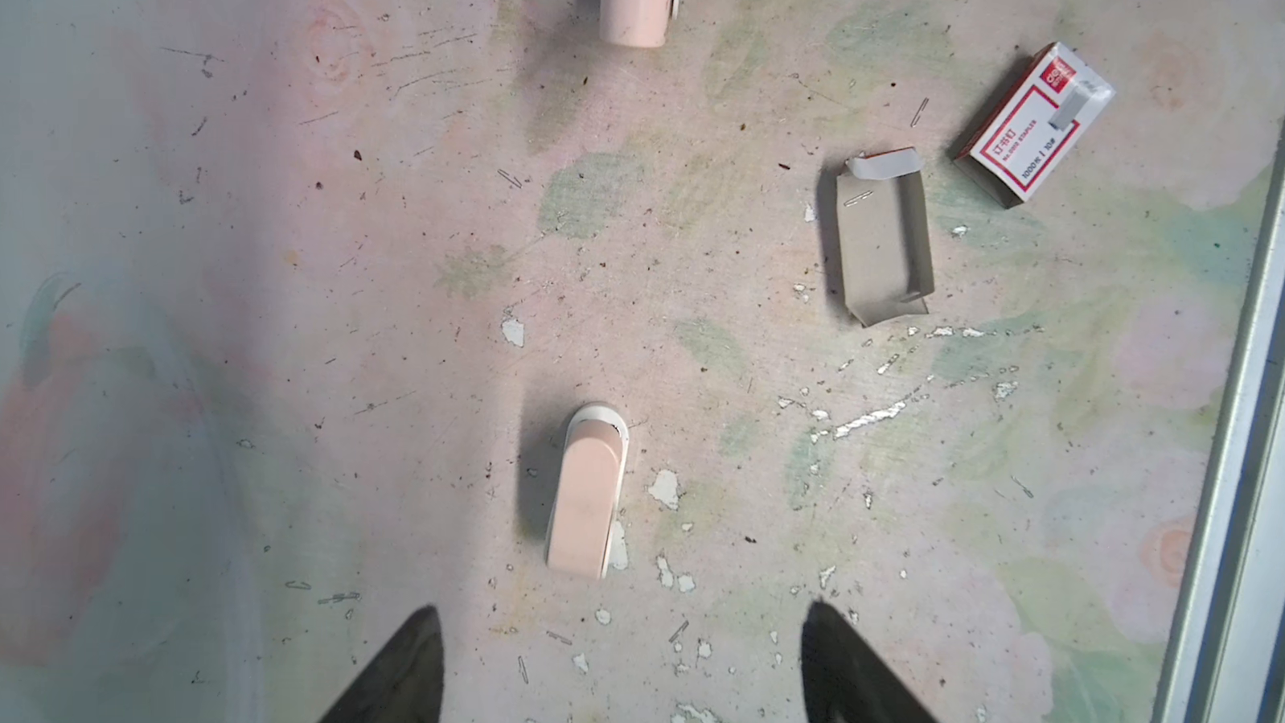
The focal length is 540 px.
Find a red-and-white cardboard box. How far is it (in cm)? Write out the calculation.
Position in the image: (1060, 96)
Edges: (1004, 100), (1067, 151)
Size in pixels = √((1067 − 1004)² + (151 − 100)²) = 81 px
Physical size ≈ 3.1 cm
Depth = focal length × physical size ÷ size in pixels = 540 × 3.1 ÷ 81 = 20.7 cm
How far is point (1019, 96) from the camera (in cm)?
21.4
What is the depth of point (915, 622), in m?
0.244
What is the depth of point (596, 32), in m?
0.232
